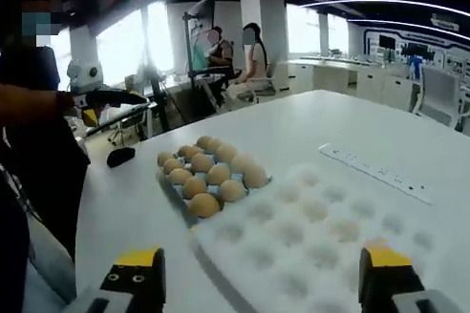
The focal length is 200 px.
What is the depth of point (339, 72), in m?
3.246
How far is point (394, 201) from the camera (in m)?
0.289
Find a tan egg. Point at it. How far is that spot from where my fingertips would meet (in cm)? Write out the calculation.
Where the fingertips would meet: at (277, 238), depth ≈ 12.8 cm
Tan egg: at (204, 205), depth ≈ 26.2 cm
Forward = object depth - fingertip depth = 26.2 - 12.8 = 13.4 cm
Right of the fingertips ≈ -8.8 cm
Down from the fingertips ≈ 1.1 cm
Straight-line distance = √(forward² + right² + down²) = √(13.4² + (-8.8)² + 1.1²) = 16.1 cm
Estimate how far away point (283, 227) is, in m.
0.241
